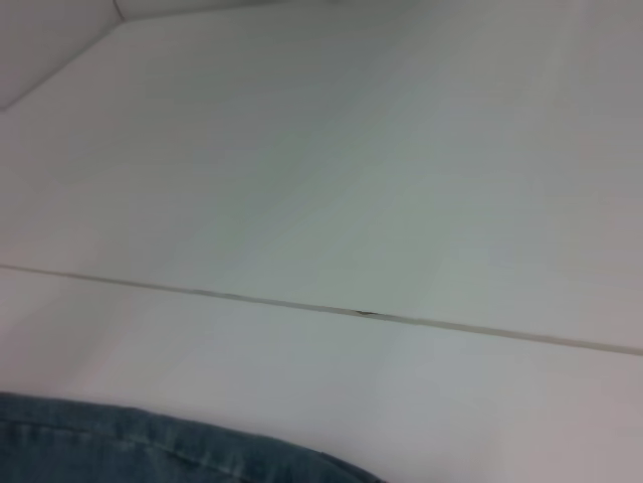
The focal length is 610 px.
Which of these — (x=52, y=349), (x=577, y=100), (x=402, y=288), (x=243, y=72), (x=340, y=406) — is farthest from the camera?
(x=243, y=72)

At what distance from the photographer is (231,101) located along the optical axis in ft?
2.429

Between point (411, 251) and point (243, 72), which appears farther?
point (243, 72)

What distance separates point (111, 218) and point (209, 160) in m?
0.116

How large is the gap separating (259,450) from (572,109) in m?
0.394

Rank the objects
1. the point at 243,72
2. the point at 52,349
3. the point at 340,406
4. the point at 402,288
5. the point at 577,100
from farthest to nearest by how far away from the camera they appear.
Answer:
1. the point at 243,72
2. the point at 577,100
3. the point at 52,349
4. the point at 402,288
5. the point at 340,406

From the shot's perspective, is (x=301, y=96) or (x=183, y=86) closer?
(x=301, y=96)

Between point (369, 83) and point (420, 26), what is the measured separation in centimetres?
14.0

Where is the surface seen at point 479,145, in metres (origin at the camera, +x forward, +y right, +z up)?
(0.534, 0.133, 0.086)

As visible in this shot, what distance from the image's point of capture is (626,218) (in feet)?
1.382

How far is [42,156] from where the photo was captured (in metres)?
0.759

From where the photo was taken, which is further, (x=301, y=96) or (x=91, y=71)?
(x=91, y=71)

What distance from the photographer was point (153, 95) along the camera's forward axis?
2.676 feet

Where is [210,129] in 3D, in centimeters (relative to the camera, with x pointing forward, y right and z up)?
(69.5, -13.3, 13.0)

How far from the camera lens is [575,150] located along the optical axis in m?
0.494

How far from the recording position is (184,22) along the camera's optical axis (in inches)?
39.94

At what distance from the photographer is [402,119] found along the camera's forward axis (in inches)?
23.71

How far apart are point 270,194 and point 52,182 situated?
0.960 ft

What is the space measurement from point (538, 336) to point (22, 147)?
2.287 ft

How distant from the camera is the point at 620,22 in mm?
636

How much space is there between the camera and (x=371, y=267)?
1.481 feet

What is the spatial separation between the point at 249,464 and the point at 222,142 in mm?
400

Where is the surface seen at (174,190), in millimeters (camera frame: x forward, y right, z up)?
(613, -154, 53)
